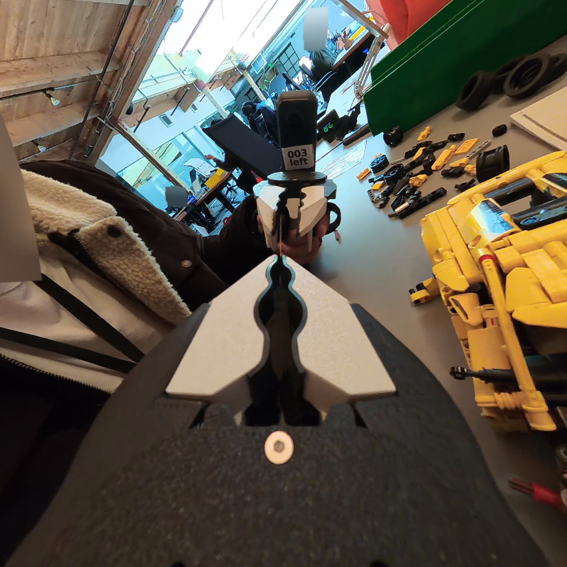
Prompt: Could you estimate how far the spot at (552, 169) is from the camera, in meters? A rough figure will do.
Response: The spot at (552, 169) sits about 0.16 m away.

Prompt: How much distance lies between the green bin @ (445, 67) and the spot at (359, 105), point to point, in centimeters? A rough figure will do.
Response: Roughly 52 cm in a straight line.

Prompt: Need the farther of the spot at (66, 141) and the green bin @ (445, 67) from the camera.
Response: That's the spot at (66, 141).

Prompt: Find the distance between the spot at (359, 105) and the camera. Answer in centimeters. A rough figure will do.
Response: That's 82 cm.

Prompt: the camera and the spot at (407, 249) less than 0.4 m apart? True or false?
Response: true

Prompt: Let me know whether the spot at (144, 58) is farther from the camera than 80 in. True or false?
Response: true

